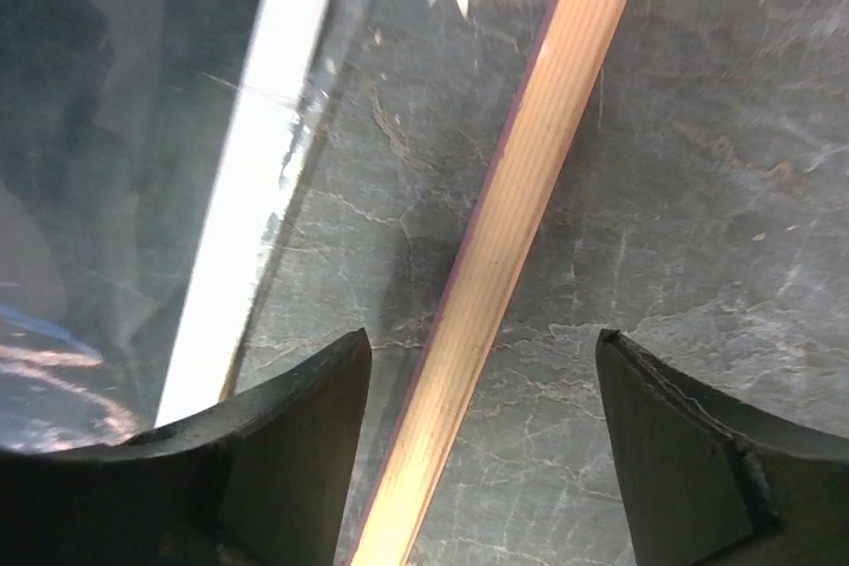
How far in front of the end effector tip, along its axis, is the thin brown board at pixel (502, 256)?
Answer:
roughly 0.7 inches
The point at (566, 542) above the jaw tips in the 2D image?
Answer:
no
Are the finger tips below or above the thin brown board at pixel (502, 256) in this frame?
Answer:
below
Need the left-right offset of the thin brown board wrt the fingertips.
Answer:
right: 0.2 inches
